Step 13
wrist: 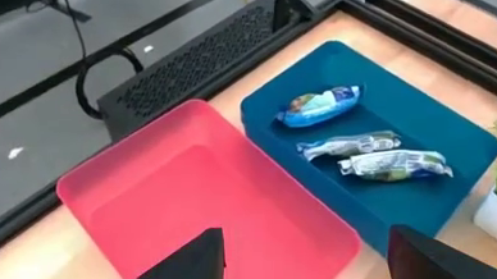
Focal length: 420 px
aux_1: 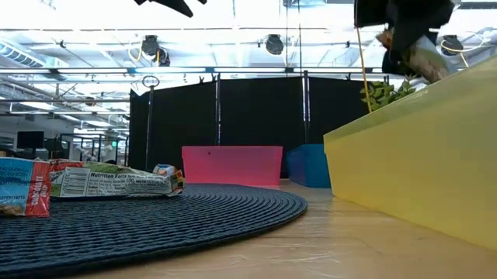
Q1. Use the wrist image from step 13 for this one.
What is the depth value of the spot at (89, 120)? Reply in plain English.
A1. 1677 millimeters or so.

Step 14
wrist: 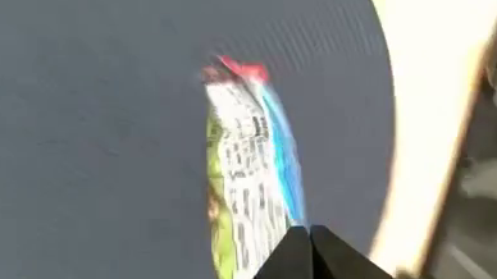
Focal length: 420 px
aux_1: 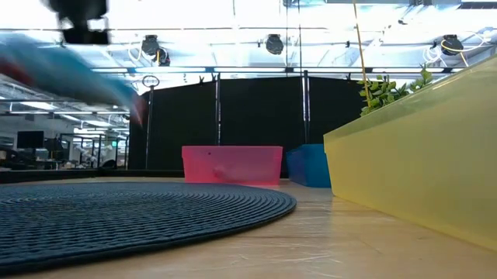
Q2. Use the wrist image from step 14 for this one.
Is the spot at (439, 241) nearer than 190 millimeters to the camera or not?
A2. No.

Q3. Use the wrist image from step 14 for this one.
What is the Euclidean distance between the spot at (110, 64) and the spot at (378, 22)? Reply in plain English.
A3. Straight line: 165 millimeters.

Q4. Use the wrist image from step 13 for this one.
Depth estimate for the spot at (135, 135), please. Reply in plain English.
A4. Roughly 454 millimeters from the viewpoint.

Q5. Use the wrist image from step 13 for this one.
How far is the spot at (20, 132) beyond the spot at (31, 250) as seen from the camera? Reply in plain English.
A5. Around 1205 millimeters, I think.

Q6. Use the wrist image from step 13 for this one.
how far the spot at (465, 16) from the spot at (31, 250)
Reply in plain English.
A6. My estimate is 730 millimeters.

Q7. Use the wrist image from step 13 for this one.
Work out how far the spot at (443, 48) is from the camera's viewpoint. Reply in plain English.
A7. About 638 millimeters.

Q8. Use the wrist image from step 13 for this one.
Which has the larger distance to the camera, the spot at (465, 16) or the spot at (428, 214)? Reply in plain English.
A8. Looks like the spot at (465, 16).

